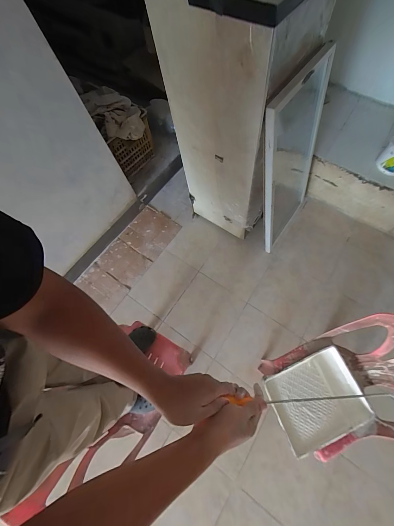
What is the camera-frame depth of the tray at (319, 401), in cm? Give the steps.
Edge pixels: (278, 421), (356, 380)
Actual size across the view ≈ 37.1 cm
Size in pixels = sqrt((356 - 278)^2 + (421 - 380)^2) = 88 px
Focal length ≈ 250 px
Depth = focal length * actual size / size in pixels = 250 * 37.1 / 88 = 105.4 cm
